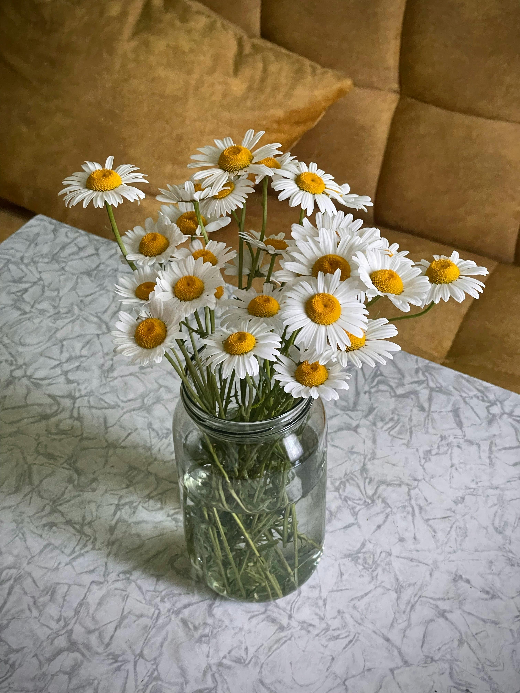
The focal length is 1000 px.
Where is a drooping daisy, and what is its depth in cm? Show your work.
Position in the image: (232, 159)
Opposite edges: (188, 167), (279, 145)
Apparent span = √((279 - 188)² + (167 - 145)²) = 94 px
Real span ≈ 5.7 cm
Depth = focal length · real span / apparent span = 1000 · 5.7 / 94 = 60.6 cm
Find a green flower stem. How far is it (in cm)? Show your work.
Position in the image: (262, 231)
Opposite edges: (248, 288), (267, 176)
Apparent span = √((267 - 248)² + (288 - 176)²) = 114 px
Real span ≈ 7.0 cm
Depth = focal length · real span / apparent span = 1000 · 7.0 / 114 = 61.4 cm
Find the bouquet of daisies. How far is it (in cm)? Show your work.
Position in the image: (258, 335)
Opposite edges: (251, 130), (268, 598)
Apparent span = √((268 - 251)² + (598 - 130)²) = 468 px
Real span ≈ 28.4 cm
Depth = focal length · real span / apparent span = 1000 · 28.4 / 468 = 60.7 cm
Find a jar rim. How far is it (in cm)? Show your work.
Position in the image: (244, 425)
Opposite edges: (187, 413), (299, 421)
Apparent span = √((299 - 187)² + (421 - 413)²) = 112 px
Real span ≈ 7.0 cm
Depth = focal length · real span / apparent span = 1000 · 7.0 / 112 = 62.5 cm
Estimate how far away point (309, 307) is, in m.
0.546
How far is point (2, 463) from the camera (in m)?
0.817
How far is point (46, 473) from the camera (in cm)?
80.9
